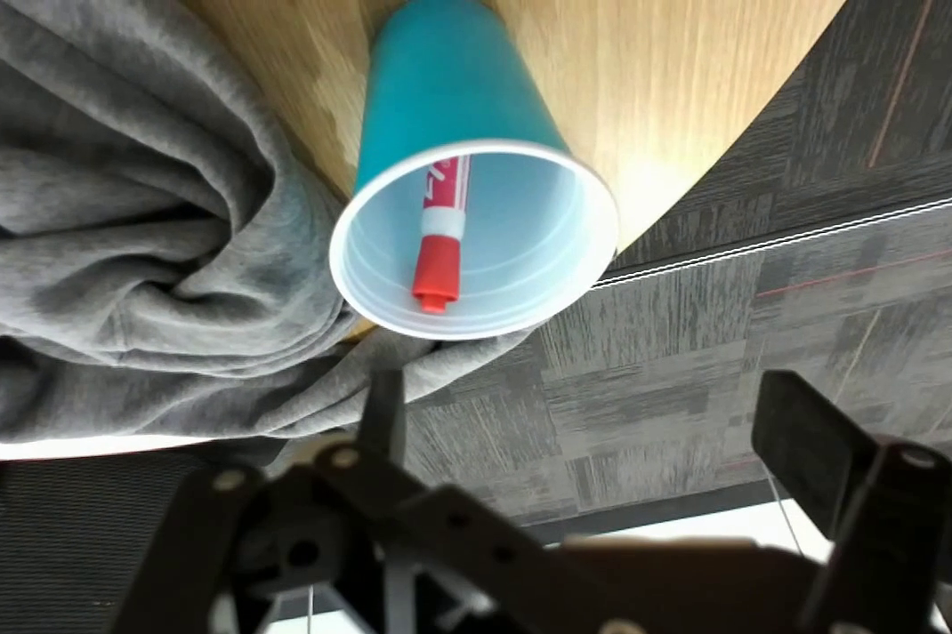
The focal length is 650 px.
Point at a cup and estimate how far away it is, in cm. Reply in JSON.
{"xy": [450, 99], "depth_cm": 20.1}
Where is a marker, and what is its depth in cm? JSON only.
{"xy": [441, 235], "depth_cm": 24.7}
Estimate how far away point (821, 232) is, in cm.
153.1
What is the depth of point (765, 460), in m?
0.155
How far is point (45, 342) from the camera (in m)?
0.333
